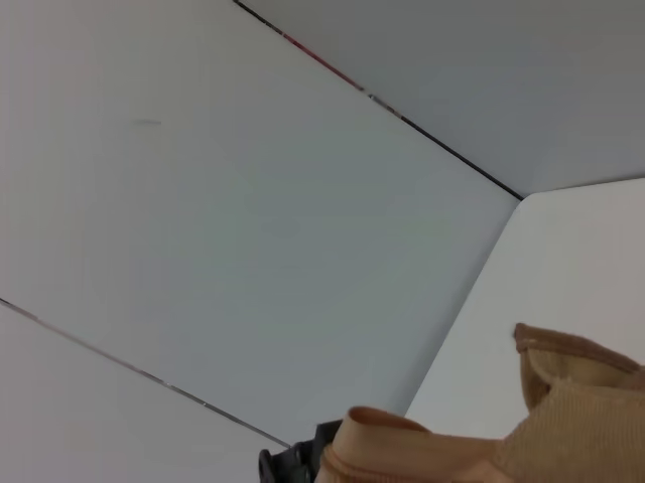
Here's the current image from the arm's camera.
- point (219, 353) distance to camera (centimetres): 69.3
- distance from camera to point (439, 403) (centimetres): 66.7
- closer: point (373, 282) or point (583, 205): point (583, 205)
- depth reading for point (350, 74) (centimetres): 70.0
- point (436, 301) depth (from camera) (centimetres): 74.8
